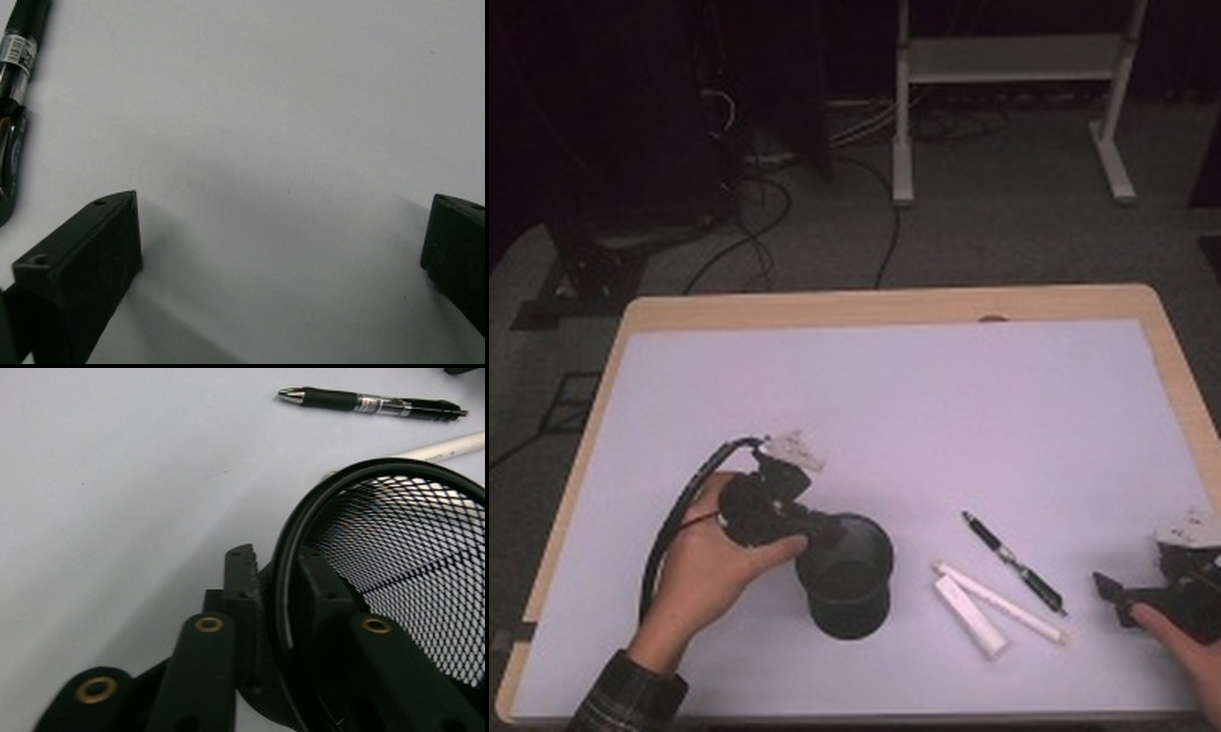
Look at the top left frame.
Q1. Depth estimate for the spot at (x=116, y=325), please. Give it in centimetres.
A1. About 9.0 centimetres

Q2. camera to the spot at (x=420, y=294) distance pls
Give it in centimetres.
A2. About 9.3 centimetres

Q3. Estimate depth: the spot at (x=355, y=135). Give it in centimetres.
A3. About 11.9 centimetres

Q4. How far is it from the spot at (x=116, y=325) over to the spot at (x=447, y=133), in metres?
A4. About 0.128 metres

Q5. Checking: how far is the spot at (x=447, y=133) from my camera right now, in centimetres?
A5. About 12.0 centimetres

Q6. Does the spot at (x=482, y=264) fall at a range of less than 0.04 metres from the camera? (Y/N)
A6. N

